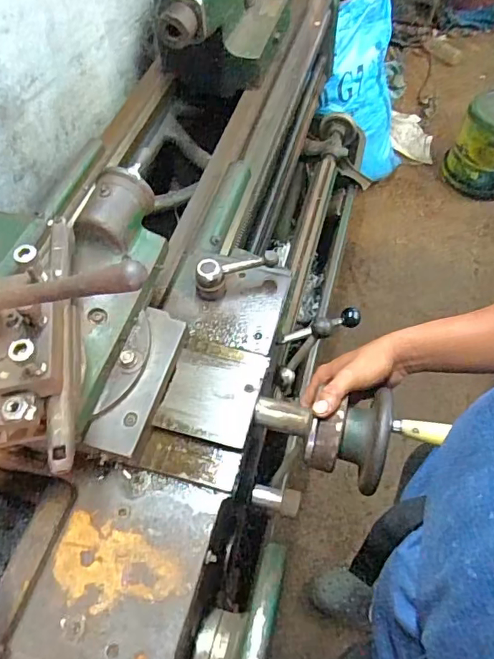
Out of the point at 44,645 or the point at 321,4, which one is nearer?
the point at 44,645

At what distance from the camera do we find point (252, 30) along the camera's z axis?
89.7cm

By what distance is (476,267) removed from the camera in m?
1.778

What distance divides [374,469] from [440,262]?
1485 millimetres

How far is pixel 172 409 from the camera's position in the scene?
21.30 inches

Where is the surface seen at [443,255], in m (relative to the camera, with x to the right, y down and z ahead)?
(0.732, -0.278, 1.815)

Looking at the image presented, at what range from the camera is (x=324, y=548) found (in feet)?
4.316

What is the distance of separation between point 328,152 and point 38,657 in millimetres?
1184

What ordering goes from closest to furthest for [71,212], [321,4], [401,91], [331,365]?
[331,365] → [71,212] → [321,4] → [401,91]

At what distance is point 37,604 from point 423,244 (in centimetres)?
171.6

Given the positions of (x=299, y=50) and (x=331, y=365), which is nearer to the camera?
(x=331, y=365)

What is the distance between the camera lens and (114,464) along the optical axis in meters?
0.535

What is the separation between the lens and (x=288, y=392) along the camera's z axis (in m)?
0.739

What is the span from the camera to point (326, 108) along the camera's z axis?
1.534 metres

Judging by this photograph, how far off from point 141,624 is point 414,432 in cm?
30.1

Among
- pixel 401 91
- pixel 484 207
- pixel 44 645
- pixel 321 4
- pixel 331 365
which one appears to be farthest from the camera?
pixel 401 91

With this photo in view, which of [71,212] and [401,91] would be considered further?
[401,91]

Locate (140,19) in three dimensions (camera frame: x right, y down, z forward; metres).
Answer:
(-0.428, -1.248, 1.935)

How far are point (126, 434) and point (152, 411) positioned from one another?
0.035 meters

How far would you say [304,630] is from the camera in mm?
1233

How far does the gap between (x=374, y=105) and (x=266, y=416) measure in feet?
4.838

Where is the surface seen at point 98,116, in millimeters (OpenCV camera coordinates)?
(-595, -859, 1965)

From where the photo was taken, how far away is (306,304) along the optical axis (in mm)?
1265
